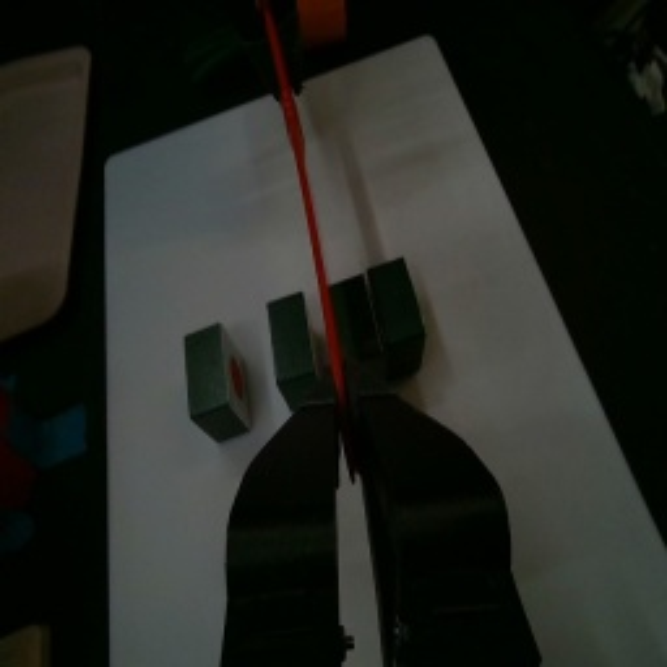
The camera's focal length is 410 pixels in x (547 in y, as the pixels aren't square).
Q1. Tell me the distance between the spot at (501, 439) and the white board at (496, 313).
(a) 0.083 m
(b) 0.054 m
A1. (b)

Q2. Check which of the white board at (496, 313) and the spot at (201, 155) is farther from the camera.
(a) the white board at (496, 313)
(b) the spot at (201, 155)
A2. (b)

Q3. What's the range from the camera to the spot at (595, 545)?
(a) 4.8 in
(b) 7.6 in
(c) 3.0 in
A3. (b)

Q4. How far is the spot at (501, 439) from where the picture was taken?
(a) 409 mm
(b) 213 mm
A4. (b)

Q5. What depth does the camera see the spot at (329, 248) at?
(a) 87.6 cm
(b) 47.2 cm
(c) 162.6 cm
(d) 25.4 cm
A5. (d)

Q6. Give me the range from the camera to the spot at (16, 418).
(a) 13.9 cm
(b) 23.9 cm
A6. (b)

